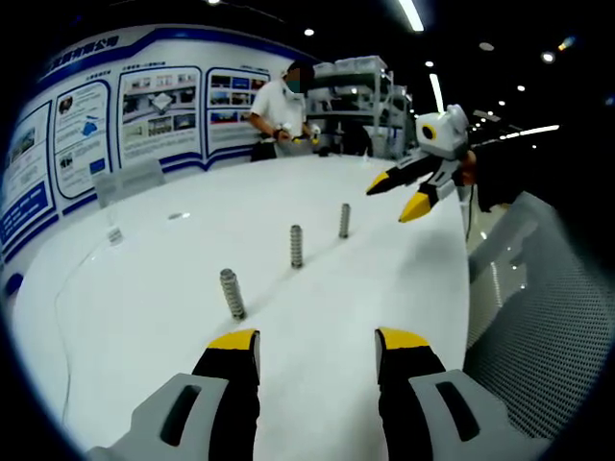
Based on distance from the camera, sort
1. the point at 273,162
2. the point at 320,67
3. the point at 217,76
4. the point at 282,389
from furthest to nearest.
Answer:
the point at 320,67, the point at 217,76, the point at 273,162, the point at 282,389

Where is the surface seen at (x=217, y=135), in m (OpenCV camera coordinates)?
(-1.097, -1.148, 1.952)

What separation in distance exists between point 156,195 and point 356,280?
80.9 centimetres

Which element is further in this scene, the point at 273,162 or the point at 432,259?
the point at 273,162

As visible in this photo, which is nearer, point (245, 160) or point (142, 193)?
point (142, 193)

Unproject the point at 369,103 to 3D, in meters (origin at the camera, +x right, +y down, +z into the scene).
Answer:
(0.734, -1.734, 2.183)

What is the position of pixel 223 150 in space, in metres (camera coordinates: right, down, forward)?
(-1.063, -1.013, 2.094)

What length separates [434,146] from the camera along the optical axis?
0.245 meters

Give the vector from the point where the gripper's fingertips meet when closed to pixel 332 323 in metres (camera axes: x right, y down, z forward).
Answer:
(0.015, 0.029, 0.076)

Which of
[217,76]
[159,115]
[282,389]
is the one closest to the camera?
[282,389]

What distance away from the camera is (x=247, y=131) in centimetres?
224.4

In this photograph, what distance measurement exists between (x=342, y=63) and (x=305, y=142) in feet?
5.228

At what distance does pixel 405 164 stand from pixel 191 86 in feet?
7.620

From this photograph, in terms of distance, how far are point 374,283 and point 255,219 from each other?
27.5cm

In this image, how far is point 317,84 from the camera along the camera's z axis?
8.100 feet

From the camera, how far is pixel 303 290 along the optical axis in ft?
0.765

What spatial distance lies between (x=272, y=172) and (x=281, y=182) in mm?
213

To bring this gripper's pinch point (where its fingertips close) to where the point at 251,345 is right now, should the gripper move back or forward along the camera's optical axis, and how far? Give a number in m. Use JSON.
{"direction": "back", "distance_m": 0.026}

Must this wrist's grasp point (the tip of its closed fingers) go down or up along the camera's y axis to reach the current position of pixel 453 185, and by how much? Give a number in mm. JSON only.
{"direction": "up", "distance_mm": 127}

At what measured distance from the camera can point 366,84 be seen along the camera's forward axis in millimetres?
2177

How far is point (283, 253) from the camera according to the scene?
0.303 m

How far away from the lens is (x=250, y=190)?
604mm

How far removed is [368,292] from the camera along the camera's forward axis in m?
0.231

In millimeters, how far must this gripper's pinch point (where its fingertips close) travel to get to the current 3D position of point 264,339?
83

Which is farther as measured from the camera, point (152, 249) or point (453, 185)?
point (152, 249)

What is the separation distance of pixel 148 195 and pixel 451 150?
983mm

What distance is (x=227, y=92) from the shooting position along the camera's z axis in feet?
5.856
